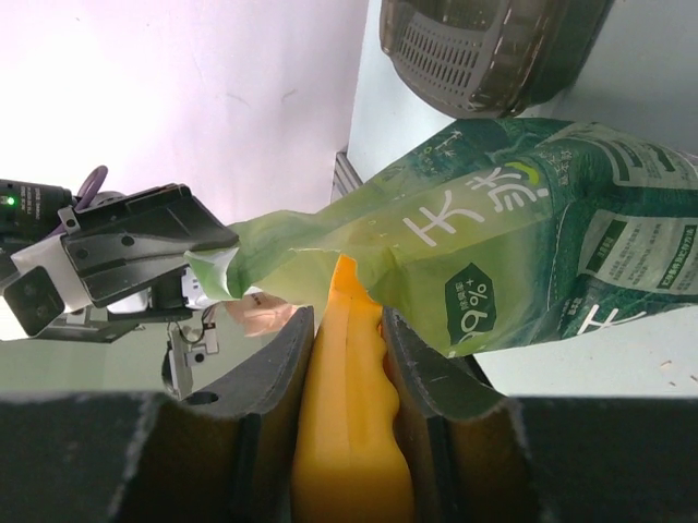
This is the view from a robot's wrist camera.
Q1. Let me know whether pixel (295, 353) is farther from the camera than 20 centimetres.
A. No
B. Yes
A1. A

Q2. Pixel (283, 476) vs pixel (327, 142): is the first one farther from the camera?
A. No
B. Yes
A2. A

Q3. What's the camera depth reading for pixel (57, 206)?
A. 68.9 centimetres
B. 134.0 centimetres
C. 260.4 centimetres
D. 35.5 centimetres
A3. D

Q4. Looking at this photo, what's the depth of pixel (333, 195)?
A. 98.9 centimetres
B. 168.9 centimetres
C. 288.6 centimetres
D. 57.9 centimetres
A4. A

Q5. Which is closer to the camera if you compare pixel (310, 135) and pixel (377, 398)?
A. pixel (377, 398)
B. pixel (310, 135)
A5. A

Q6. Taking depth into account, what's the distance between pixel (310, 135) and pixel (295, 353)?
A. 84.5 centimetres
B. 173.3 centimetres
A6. A

